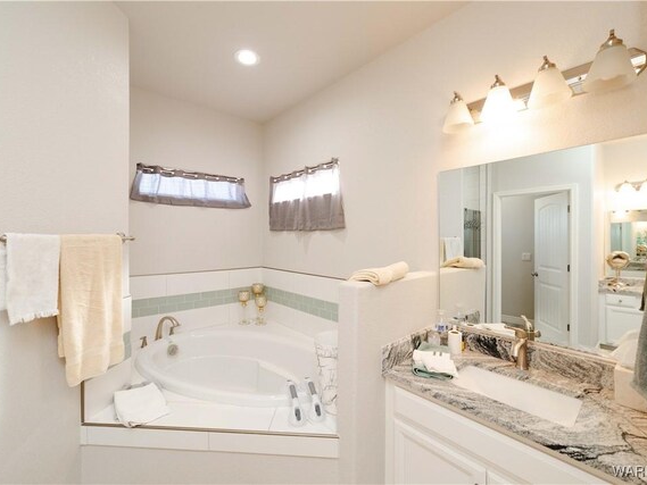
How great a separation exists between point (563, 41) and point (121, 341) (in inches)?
99.2

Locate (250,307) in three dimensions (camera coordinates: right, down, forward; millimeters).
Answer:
(-800, 706, 2990)

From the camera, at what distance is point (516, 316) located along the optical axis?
147 centimetres

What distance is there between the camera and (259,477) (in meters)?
1.32

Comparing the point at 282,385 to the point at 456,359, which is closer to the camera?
the point at 456,359

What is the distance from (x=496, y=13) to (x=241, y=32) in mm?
1417

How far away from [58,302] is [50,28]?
1.24 m

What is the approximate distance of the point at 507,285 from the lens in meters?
1.50

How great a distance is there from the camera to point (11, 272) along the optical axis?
1.00 metres

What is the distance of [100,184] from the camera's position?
4.60 feet

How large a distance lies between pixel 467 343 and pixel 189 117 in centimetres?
289

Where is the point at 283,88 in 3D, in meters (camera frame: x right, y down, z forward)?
(-0.35, -1.31, 2.35)

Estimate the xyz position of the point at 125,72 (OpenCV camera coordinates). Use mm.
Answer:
(-1129, -969, 1533)

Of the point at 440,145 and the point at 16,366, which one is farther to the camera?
the point at 440,145

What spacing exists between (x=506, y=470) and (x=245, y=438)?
42.2 inches

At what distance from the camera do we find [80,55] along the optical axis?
4.33ft

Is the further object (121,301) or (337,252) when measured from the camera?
(337,252)

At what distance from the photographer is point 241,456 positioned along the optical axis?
1334 mm

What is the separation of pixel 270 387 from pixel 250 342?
423 mm

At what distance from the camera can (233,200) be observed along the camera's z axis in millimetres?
2875

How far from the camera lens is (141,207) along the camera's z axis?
2.34 m

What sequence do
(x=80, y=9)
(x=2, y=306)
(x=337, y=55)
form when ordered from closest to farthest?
(x=2, y=306) → (x=80, y=9) → (x=337, y=55)

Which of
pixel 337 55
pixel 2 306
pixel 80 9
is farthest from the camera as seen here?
pixel 337 55
